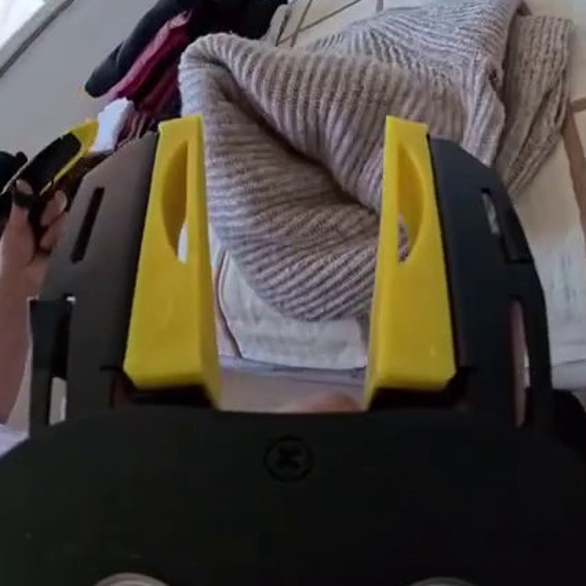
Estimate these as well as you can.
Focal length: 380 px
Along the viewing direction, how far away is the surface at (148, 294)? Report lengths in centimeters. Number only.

7.4

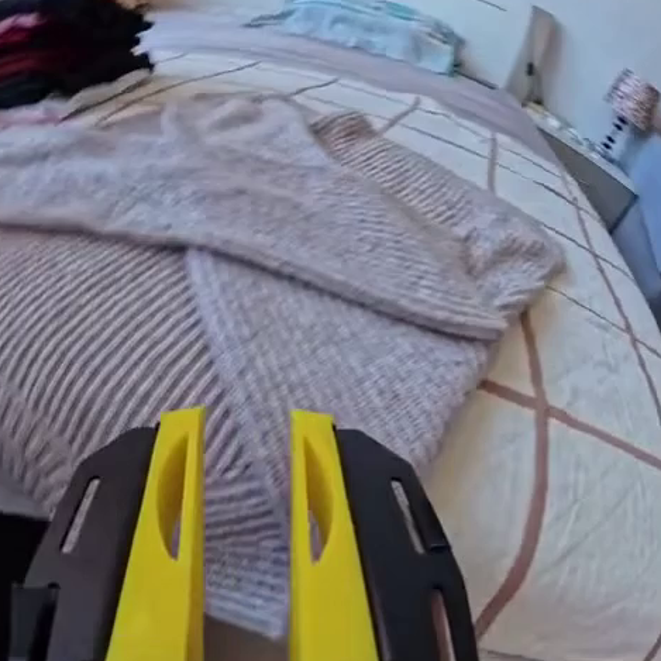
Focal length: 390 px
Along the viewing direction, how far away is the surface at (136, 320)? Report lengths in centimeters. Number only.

24.1

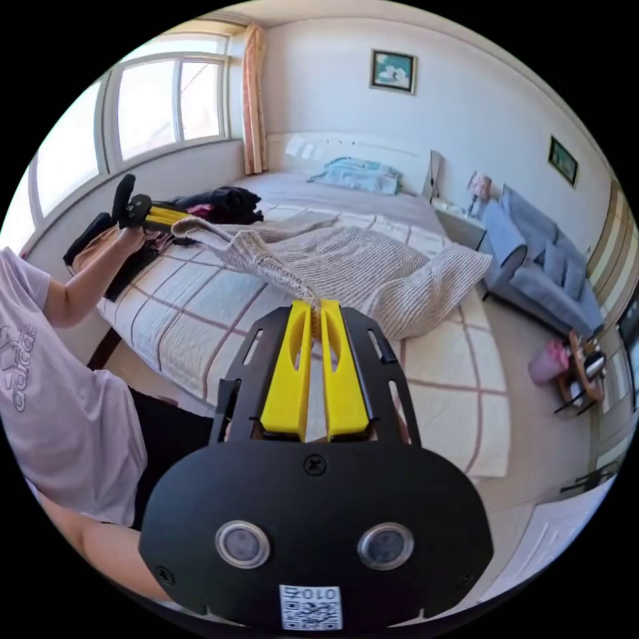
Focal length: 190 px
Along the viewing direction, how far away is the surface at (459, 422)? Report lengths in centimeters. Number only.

25.1

